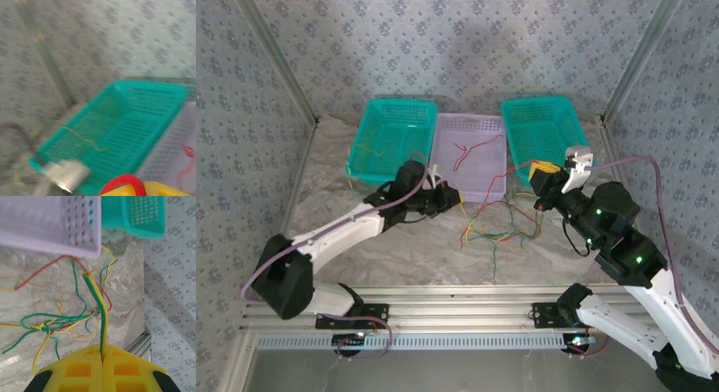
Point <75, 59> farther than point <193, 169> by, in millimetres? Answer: 366 mm
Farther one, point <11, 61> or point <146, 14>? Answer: Point <11, 61>
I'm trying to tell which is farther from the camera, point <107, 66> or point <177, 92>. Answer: Point <107, 66>
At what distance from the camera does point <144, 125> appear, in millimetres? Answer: 789 mm
